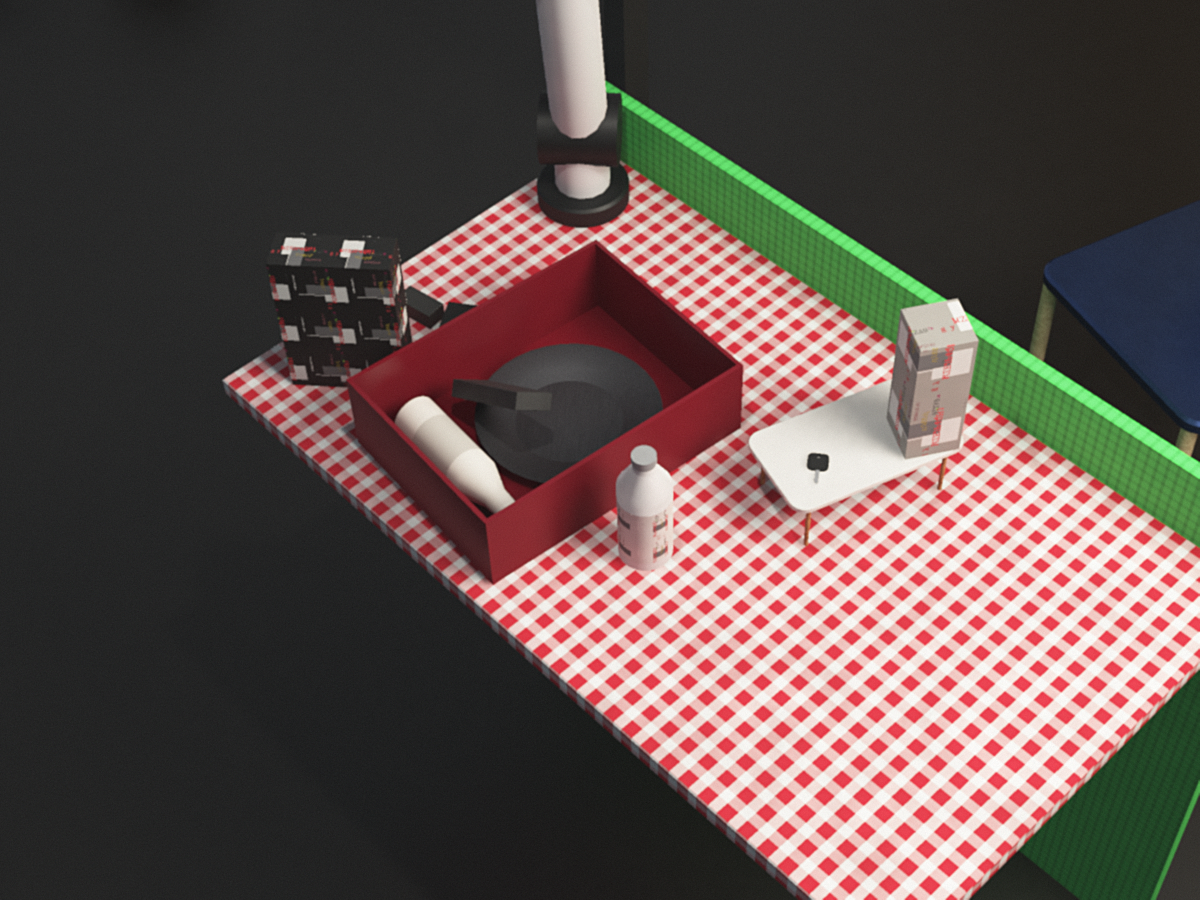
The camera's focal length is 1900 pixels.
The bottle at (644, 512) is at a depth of 2.24 meters.
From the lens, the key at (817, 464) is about 2.31 meters away.
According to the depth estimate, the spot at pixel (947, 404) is 2.25 meters from the camera.
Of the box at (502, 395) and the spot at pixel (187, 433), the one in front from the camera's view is the box at (502, 395).
